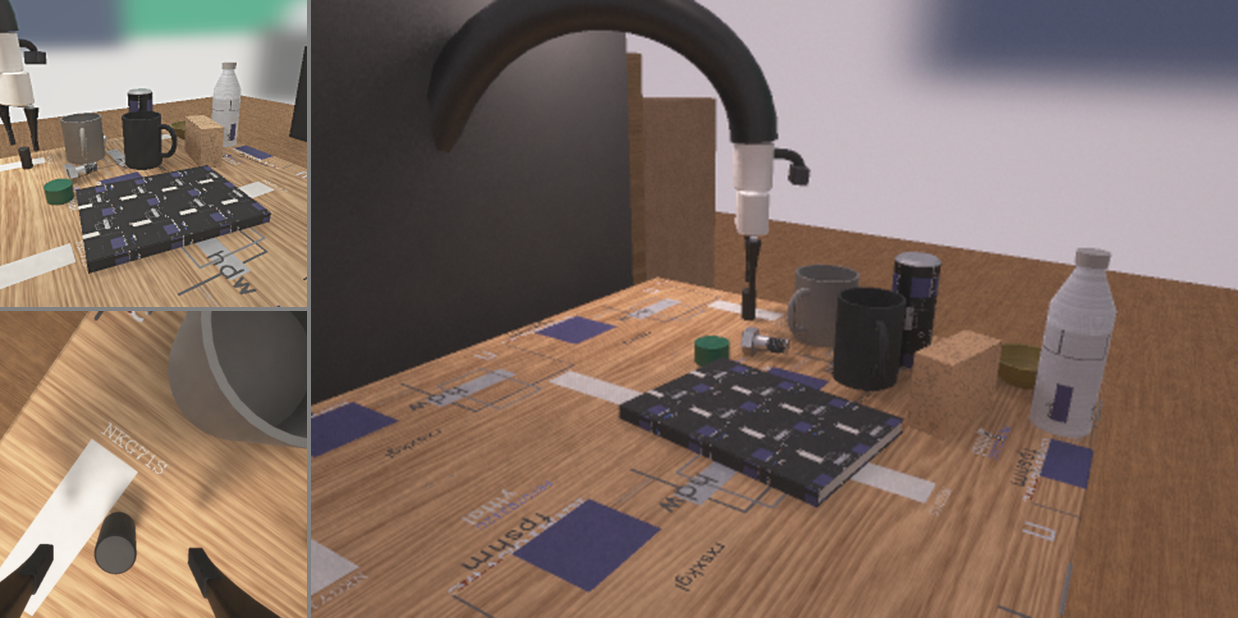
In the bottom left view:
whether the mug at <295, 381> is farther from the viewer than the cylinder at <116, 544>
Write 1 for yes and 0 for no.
1
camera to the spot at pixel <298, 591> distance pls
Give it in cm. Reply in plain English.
Around 20.5 cm.
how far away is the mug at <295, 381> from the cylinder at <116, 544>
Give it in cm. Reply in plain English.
Roughly 13.3 cm.
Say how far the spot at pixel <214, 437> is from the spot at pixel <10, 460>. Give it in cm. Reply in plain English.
They're about 12.0 cm apart.
